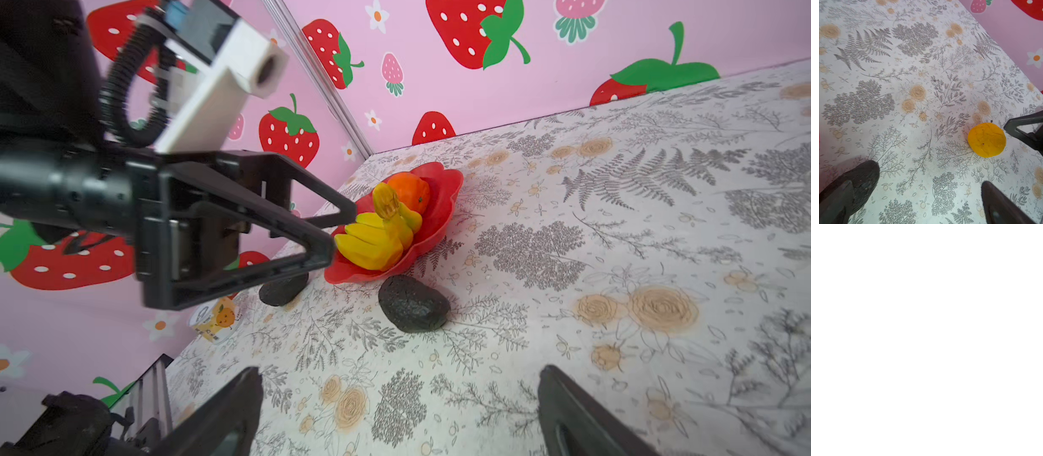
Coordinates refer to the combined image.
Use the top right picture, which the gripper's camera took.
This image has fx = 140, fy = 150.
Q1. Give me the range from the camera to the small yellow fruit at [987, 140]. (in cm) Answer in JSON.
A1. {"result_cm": 27.0}

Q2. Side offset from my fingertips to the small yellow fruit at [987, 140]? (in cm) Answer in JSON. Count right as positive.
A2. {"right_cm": 13.7}

